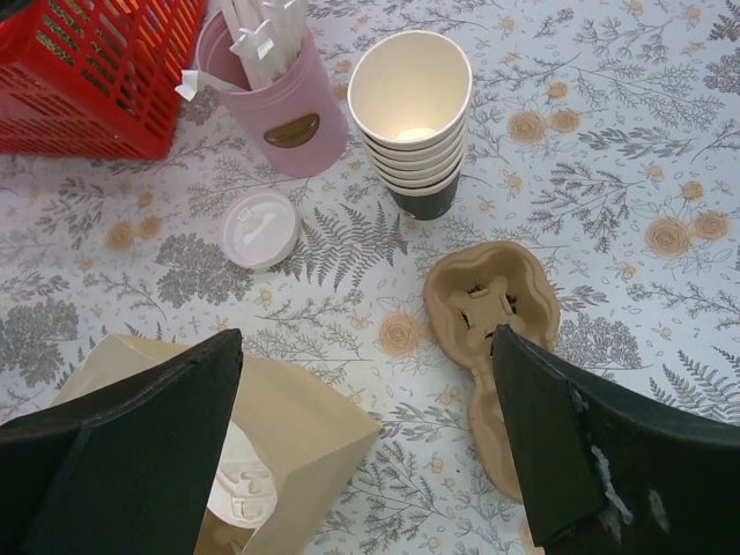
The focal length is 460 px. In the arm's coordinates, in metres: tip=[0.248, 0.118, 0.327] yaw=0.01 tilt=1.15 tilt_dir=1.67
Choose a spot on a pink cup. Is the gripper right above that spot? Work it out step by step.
Pink cup: pixel (294, 120)
Spot straight below the gripper: (431, 385)
Error right in the picture ≈ -0.116 m
Error up in the picture ≈ 0.240 m
Picture right, in the arm's axes = (cos(yaw), sin(yaw)) = (cos(0.01), sin(0.01)) = (1.000, 0.010)
Picture up, in the arm's axes = (-sin(yaw), cos(yaw)) = (-0.010, 1.000)
Move = error right × picture right + error up × picture up = -0.116 × (1.000, 0.010) + 0.240 × (-0.010, 1.000) = (-0.118, 0.239) m
New position = tip + move = (0.248, 0.118) + (-0.118, 0.239) = (0.130, 0.357) m
Distance to move = √((-0.118)² + 0.239²) = 0.267 m
Lined up (within 0.02 m)? 0.267 ≥ 0.02, so no
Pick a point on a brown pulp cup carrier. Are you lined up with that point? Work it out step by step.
Brown pulp cup carrier: pixel (487, 286)
Spot straight below the gripper: (431, 385)
Error right in the picture ≈ 0.057 m
Error up in the picture ≈ 0.091 m
Picture right, in the arm's axes = (cos(yaw), sin(yaw)) = (cos(0.01), sin(0.01)) = (1.000, 0.010)
Picture up, in the arm's axes = (-sin(yaw), cos(yaw)) = (-0.010, 1.000)
Move = error right × picture right + error up × picture up = 0.057 × (1.000, 0.010) + 0.091 × (-0.010, 1.000) = (0.056, 0.092) m
New position = tip + move = (0.248, 0.118) + (0.056, 0.092) = (0.304, 0.210) m
Distance to move = √(0.056² + 0.092²) = 0.108 m
Lined up (within 0.02 m)? 0.108 ≥ 0.02, so no
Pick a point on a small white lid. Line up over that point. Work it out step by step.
Small white lid: pixel (260, 224)
Spot straight below the gripper: (431, 385)
Error right in the picture ≈ -0.185 m
Error up in the picture ≈ 0.177 m
Picture right, in the arm's axes = (cos(yaw), sin(yaw)) = (cos(0.01), sin(0.01)) = (1.000, 0.010)
Picture up, in the arm's axes = (-sin(yaw), cos(yaw)) = (-0.010, 1.000)
Move = error right × picture right + error up × picture up = -0.185 × (1.000, 0.010) + 0.177 × (-0.010, 1.000) = (-0.187, 0.175) m
New position = tip + move = (0.248, 0.118) + (-0.187, 0.175) = (0.061, 0.293) m
Distance to move = √((-0.187)² + 0.175²) = 0.256 m
Lined up to begin with (within 0.02 m)? 0.256 ≥ 0.02, so no
